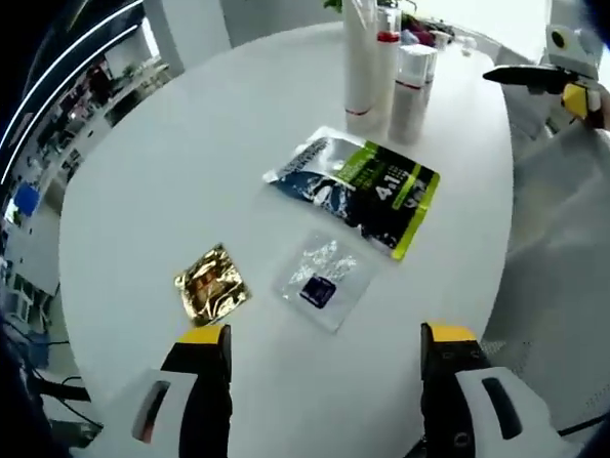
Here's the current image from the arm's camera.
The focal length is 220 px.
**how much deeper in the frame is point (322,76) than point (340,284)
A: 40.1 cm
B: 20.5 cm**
B: 20.5 cm

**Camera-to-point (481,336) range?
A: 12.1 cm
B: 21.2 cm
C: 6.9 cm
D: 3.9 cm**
A: 12.1 cm

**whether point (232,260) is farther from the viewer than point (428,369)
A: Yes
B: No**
A: Yes

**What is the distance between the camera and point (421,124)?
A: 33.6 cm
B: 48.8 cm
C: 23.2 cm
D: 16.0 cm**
C: 23.2 cm

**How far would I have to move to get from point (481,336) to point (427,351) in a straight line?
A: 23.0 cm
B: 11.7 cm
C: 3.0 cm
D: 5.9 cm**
B: 11.7 cm

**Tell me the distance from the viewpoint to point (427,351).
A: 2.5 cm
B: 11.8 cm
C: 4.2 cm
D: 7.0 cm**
D: 7.0 cm

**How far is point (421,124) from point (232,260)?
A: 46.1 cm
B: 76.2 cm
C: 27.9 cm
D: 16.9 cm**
C: 27.9 cm

